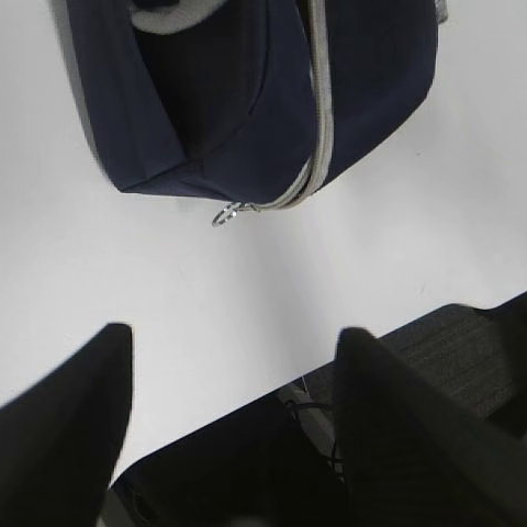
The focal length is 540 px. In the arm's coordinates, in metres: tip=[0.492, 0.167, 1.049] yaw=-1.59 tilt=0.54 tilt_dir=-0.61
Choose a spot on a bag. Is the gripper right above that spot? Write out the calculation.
Bag: at (244, 103)
Where the gripper would land: (107, 315)
Gap right in the picture ≈ 0.036 m
Gap up in the picture ≈ 0.102 m
Picture right, in the arm's axes = (cos(yaw), sin(yaw)) = (cos(-1.59), sin(-1.59)) = (-0.019, -1.000)
Picture up, in the arm's axes = (-sin(yaw), cos(yaw)) = (1.000, -0.019)
Move = gap right · picture right + gap up · picture up = 0.036 · (-0.019, -1.000) + 0.102 · (1.000, -0.019) = (0.101, -0.038) m
Target = tip + move = (0.492, 0.167) + (0.101, -0.038) = (0.593, 0.129) m
Length of the move = √(0.101² + (-0.038)²) = 0.108 m
Lined up (within 0.02 m)? 0.108 ≥ 0.02, so no
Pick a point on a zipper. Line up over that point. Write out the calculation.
Zipper: at (324, 145)
Where the gripper would land: (107, 315)
Gap right in the picture ≈ 0.089 m
Gap up in the picture ≈ 0.095 m
Picture right, in the arm's axes = (cos(yaw), sin(yaw)) = (cos(-1.59), sin(-1.59)) = (-0.019, -1.000)
Picture up, in the arm's axes = (-sin(yaw), cos(yaw)) = (1.000, -0.019)
Move = gap right · picture right + gap up · picture up = 0.089 · (-0.019, -1.000) + 0.095 · (1.000, -0.019) = (0.093, -0.091) m
Target = tip + move = (0.492, 0.167) + (0.093, -0.091) = (0.585, 0.076) m
Length of the move = √(0.093² + (-0.091)²) = 0.130 m
Lined up to begin with (within 0.02 m)? 0.130 ≥ 0.02, so no
